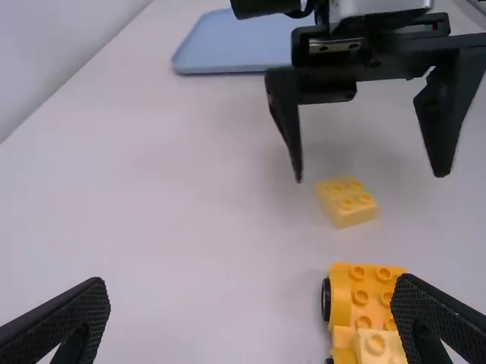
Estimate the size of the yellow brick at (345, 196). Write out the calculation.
Physical size ≈ 4.3 cm
Edges: (340, 178), (354, 225)
Size in the image = √((354 − 340)² + (225 − 178)²) = 49 px
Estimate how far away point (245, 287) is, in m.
0.217
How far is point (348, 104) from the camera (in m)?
0.367
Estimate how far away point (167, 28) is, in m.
0.604
